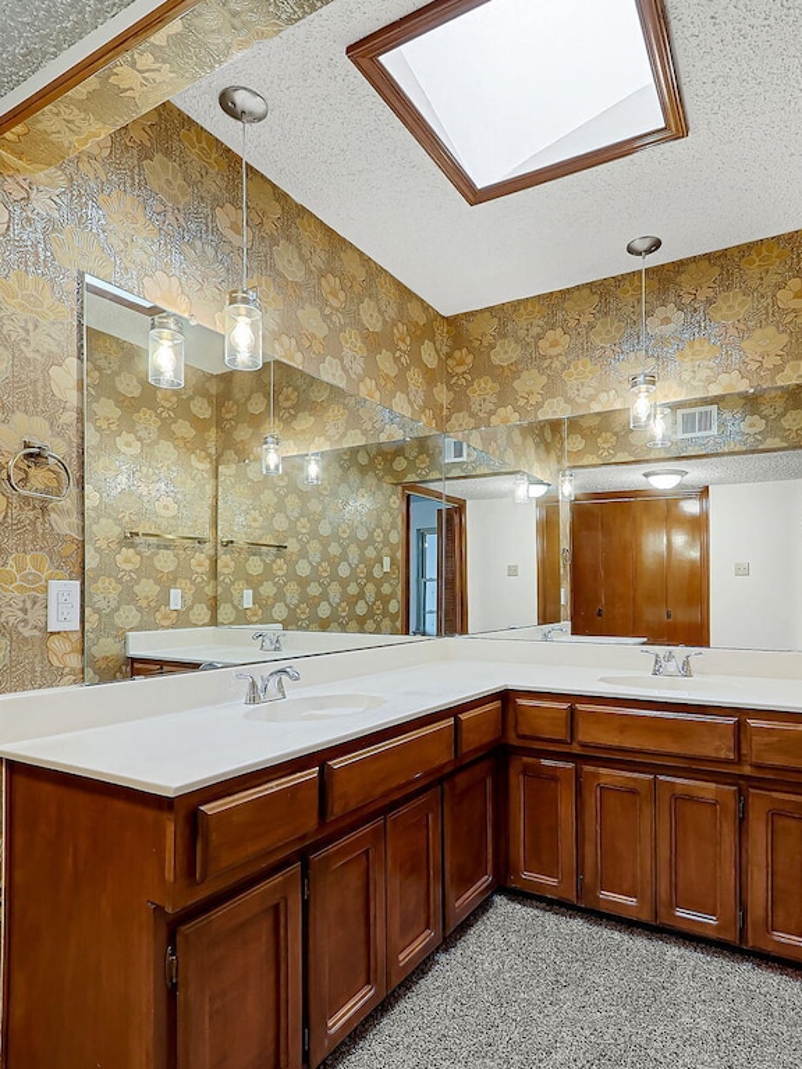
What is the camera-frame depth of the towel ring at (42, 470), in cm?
157.2
